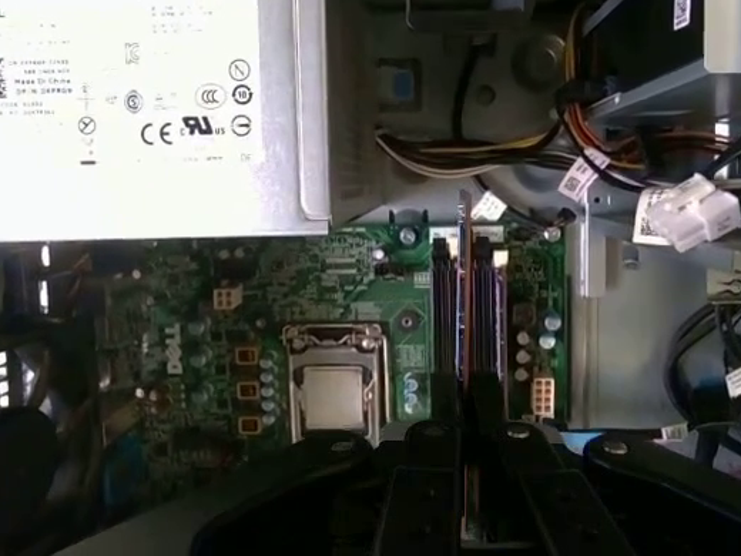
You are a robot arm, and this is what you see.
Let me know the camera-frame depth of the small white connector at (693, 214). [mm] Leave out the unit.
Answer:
165
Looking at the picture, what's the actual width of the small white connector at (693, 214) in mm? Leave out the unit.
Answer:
22
